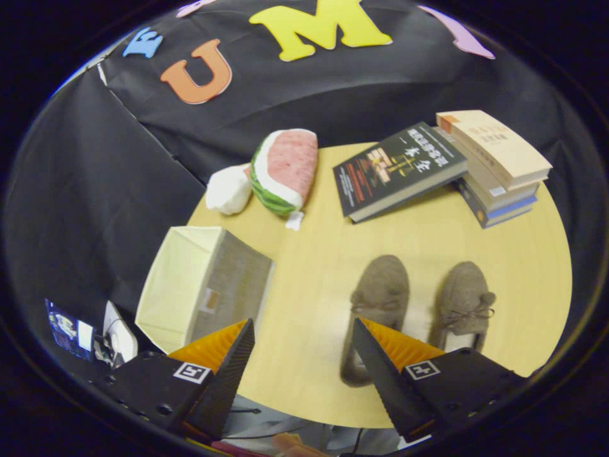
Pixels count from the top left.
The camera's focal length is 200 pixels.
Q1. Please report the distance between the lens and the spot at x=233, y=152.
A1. Roughly 32.2 in.

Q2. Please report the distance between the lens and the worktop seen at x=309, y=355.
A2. Roughly 11.1 in.

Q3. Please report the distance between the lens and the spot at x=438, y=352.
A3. Roughly 2.8 in.

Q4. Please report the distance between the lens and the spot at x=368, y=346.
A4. Roughly 4.0 in.

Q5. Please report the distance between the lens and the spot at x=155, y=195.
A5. Roughly 33.3 in.

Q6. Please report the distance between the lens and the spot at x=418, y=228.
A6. Roughly 13.8 in.

